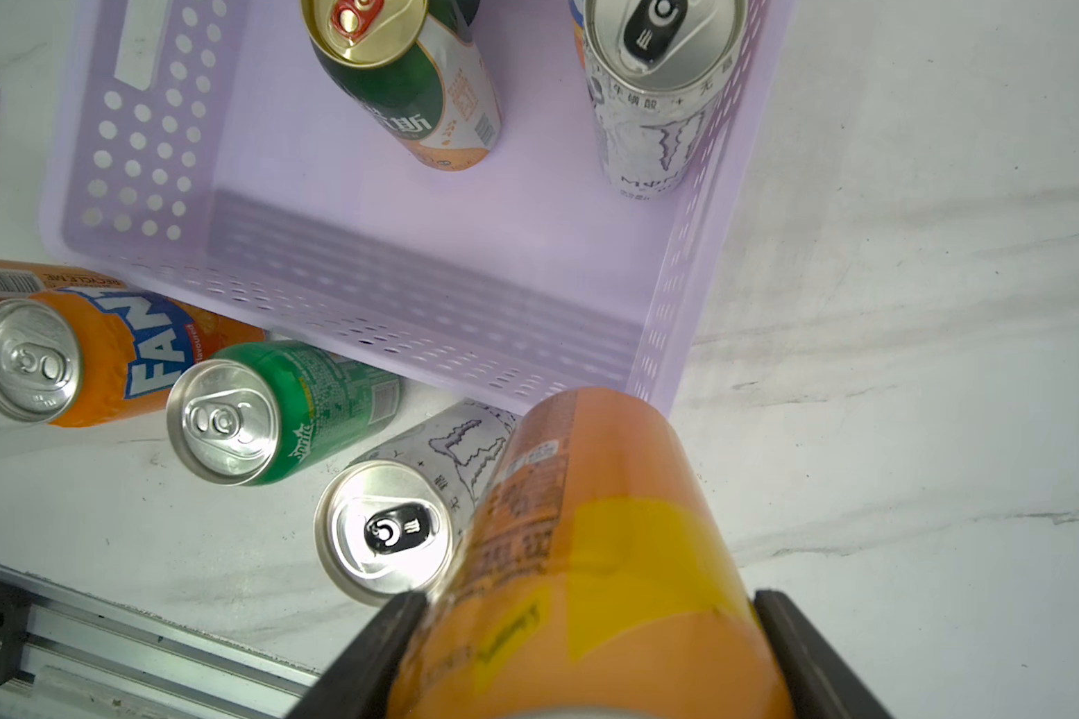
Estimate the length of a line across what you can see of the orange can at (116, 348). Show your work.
Actual size ≈ 6.1 cm
Opposite edges: (116, 289), (116, 418)
Apparent size = 418 − 289 = 129 px
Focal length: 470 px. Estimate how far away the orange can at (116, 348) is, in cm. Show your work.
Distance from the camera = focal length × actual size ÷ apparent size = 470 × 6.1 ÷ 129 = 22.2 cm
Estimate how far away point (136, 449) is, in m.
0.333
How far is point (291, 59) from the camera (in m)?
0.310
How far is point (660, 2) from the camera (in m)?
0.158
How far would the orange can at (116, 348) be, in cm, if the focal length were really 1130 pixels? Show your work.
Distance from the camera = focal length × actual size ÷ apparent size = 1130 × 6.1 ÷ 129 = 53.4 cm
